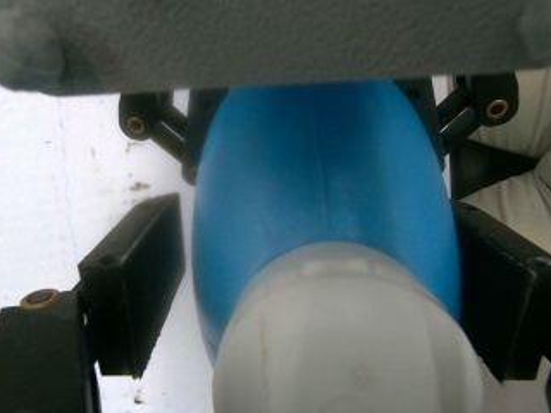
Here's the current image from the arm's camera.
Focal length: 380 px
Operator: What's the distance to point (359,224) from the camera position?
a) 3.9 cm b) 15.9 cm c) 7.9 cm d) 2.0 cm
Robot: c
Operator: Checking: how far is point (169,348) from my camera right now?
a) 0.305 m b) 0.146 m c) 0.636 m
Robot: a
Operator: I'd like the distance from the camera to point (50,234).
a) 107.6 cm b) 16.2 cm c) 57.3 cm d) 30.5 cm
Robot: d
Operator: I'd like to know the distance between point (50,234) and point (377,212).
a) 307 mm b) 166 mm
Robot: a
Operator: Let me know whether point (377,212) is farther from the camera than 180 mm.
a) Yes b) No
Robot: b
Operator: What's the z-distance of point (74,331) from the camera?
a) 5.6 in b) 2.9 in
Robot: b
